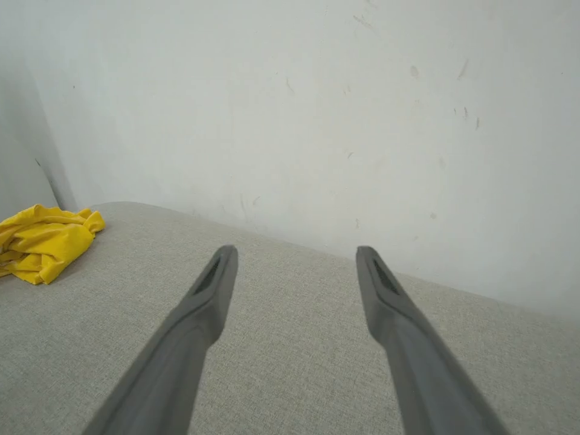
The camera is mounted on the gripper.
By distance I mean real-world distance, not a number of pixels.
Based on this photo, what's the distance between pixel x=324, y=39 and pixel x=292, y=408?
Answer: ~19.1 in
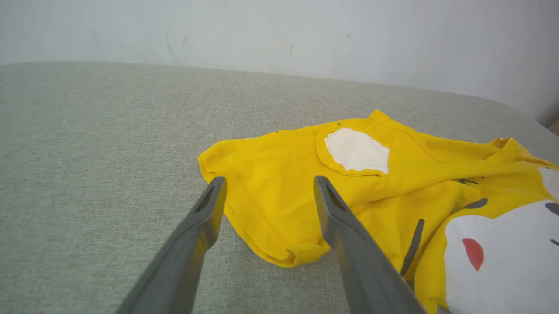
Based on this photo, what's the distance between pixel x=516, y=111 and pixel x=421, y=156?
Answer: ~20.4 in
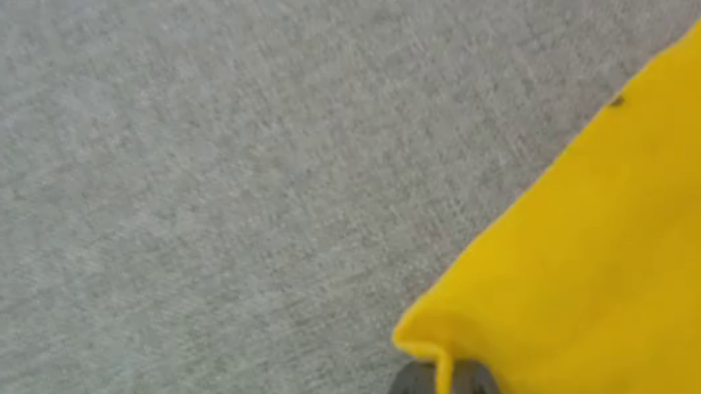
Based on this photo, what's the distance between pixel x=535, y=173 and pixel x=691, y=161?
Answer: ~1.0 in
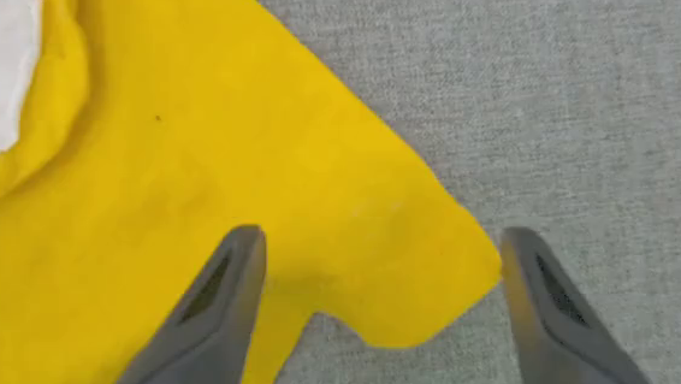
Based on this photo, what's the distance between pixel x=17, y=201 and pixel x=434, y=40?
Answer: ~4.1 in
